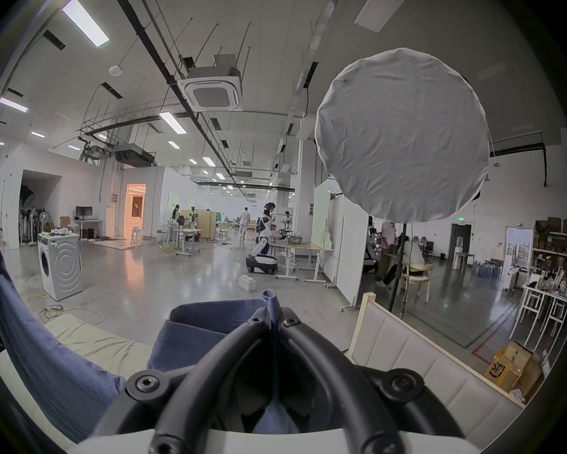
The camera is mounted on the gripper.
[request] So how far away from us is the surface at (277, 173) in this picture (meters)?
[reply] approx. 7.33 meters
[request] Please identify which of the surface at (155, 315) and the surface at (127, 254) is nearest the camera.
[reply] the surface at (155, 315)
[request] Pick the nearer of the surface at (364, 289) and the surface at (161, 220).
[reply] the surface at (364, 289)
[request] Which of these two is further from the camera: the surface at (313, 86), the surface at (285, 288)?
[reply] the surface at (313, 86)
[request] How much distance lies between the surface at (285, 288) and the surface at (364, 289), point to point (meters)?
[reply] approx. 1.63 meters
